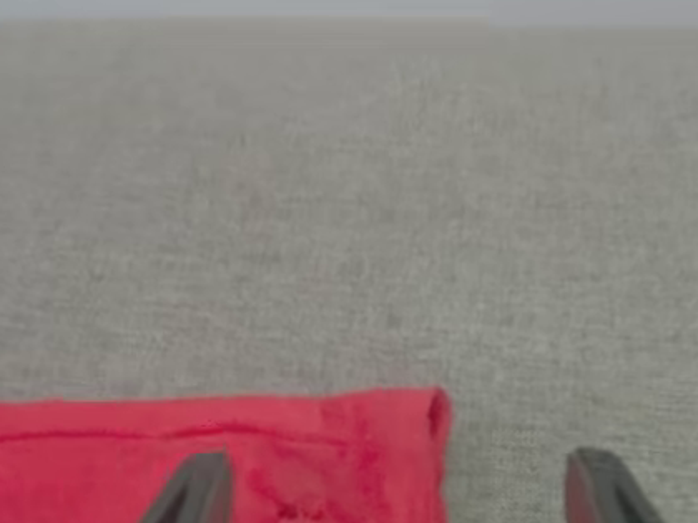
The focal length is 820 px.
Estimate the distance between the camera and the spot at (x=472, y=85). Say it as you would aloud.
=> twenty-seven centimetres
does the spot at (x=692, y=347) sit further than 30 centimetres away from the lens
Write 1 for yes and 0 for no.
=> 0
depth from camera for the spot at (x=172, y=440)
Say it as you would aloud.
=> eighteen centimetres
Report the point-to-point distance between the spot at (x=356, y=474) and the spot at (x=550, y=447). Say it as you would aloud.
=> five centimetres
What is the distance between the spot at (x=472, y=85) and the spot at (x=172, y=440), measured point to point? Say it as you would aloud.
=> fifteen centimetres
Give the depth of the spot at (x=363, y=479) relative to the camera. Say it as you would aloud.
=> seventeen centimetres
